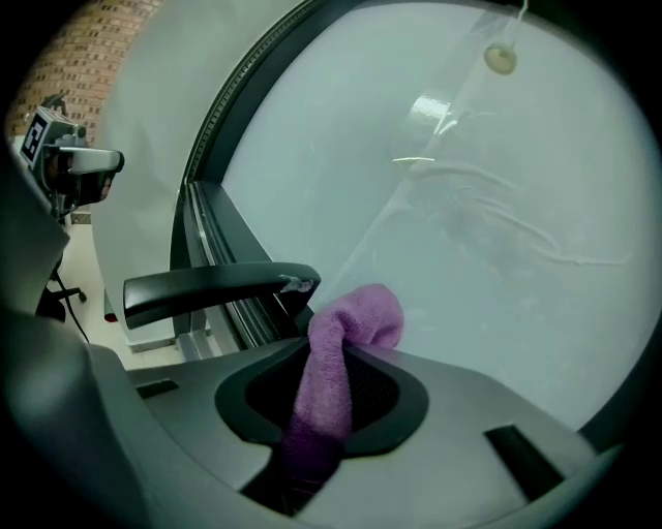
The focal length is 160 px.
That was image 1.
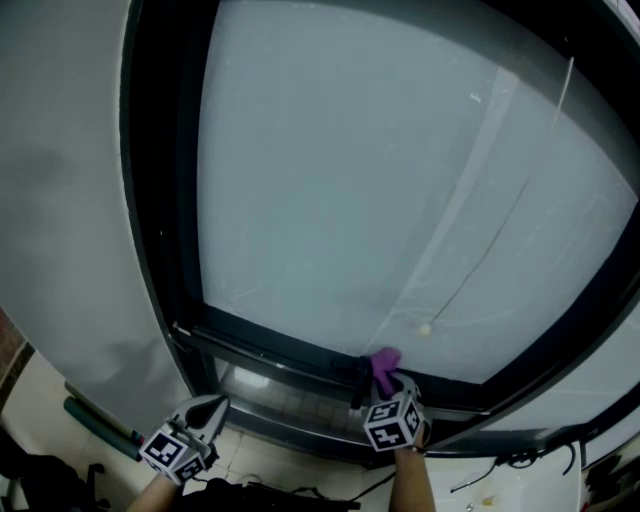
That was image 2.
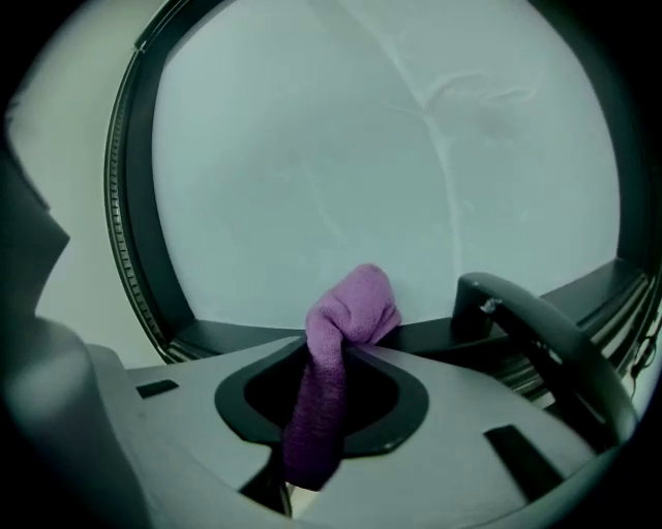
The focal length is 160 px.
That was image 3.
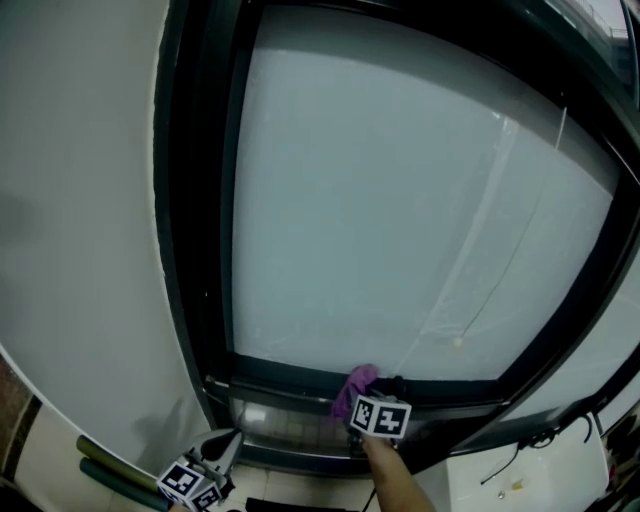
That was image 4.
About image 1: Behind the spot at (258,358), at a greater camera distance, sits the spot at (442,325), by 3.8 centimeters.
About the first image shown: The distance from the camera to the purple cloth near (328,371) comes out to 8.6 centimeters.
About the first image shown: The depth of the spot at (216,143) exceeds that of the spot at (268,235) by 4.6 centimeters.
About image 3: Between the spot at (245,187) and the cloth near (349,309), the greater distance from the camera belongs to the spot at (245,187).
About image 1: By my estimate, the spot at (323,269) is 16.7 centimeters from the camera.
